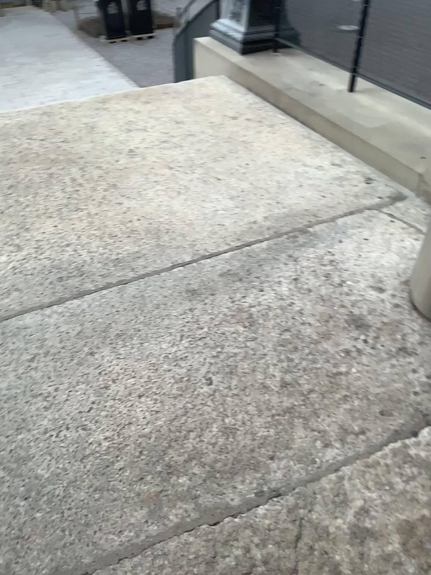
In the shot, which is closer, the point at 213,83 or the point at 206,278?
the point at 206,278

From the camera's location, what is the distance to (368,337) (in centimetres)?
186

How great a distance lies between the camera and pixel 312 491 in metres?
1.38

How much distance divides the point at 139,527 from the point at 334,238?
160cm

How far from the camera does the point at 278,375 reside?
173cm

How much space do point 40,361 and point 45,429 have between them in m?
0.30

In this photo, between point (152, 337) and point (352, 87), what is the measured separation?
2.59 m

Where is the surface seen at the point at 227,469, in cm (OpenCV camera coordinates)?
(4, 57, 144)

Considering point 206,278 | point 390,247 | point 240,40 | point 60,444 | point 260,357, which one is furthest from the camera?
point 240,40

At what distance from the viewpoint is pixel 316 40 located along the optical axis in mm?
3779

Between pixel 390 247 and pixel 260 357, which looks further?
pixel 390 247

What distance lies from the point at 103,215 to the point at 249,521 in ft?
5.73

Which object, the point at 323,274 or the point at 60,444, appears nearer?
the point at 60,444

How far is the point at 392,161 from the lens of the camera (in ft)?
9.13

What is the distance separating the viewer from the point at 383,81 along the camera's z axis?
317 cm

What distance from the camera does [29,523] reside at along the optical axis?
134 cm

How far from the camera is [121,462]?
146cm

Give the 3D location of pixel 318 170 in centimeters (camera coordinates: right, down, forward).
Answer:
(64, -67, 289)

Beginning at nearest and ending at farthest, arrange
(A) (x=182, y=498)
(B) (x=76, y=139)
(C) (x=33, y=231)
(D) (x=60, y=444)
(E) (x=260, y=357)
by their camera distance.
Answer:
(A) (x=182, y=498) → (D) (x=60, y=444) → (E) (x=260, y=357) → (C) (x=33, y=231) → (B) (x=76, y=139)

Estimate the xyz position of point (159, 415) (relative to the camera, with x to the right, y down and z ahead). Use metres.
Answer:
(-0.19, 0.45, 1.60)

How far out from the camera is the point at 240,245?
233cm

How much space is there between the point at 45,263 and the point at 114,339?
0.65m

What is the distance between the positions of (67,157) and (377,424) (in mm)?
2515
